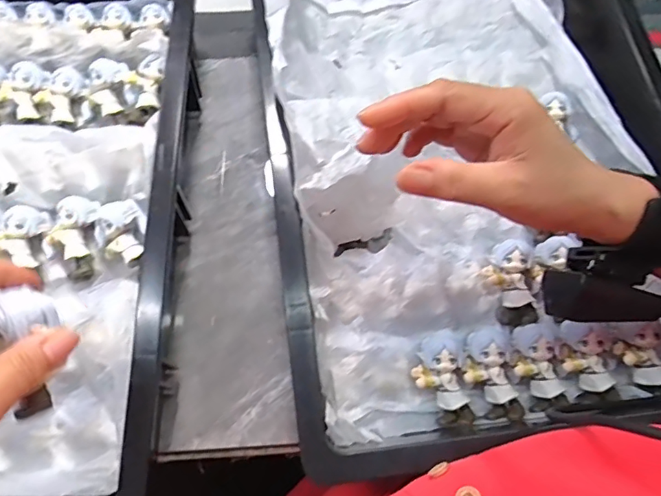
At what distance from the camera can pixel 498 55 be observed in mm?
459

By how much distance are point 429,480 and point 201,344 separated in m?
0.209

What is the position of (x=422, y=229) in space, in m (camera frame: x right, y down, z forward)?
(0.075, -0.015, 0.408)

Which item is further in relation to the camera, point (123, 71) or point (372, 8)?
point (372, 8)

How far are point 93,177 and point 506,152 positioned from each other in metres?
0.301

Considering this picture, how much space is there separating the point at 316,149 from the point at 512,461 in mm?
225

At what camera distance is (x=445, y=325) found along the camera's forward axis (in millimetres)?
388

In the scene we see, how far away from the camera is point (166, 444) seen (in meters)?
0.364

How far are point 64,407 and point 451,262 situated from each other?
306mm

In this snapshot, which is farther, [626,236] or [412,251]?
[412,251]

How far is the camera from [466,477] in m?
0.244

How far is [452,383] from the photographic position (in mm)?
350

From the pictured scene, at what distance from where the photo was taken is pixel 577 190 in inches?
10.41

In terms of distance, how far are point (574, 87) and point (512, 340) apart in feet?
0.730

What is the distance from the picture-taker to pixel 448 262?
1.309 feet

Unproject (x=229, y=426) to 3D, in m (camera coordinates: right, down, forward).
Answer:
(-0.078, 0.137, 0.372)

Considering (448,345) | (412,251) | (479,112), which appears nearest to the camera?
(479,112)

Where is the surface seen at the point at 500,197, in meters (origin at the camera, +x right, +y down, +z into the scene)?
(0.088, -0.026, 0.261)

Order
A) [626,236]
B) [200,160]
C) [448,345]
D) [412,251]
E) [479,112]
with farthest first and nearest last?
[200,160] → [412,251] → [448,345] → [626,236] → [479,112]

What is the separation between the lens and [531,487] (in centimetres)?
22.8

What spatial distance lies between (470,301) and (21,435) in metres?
0.341

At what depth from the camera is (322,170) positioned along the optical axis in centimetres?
34.8

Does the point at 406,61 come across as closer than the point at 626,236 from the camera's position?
No
